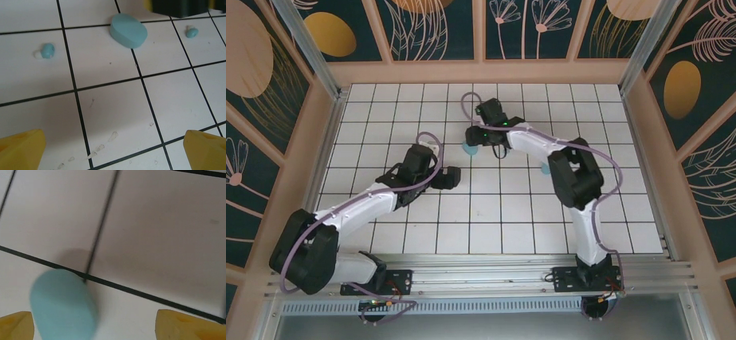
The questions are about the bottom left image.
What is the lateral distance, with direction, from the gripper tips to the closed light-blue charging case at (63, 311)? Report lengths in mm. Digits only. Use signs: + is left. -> +20
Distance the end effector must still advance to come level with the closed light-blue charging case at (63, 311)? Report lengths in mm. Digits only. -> 33
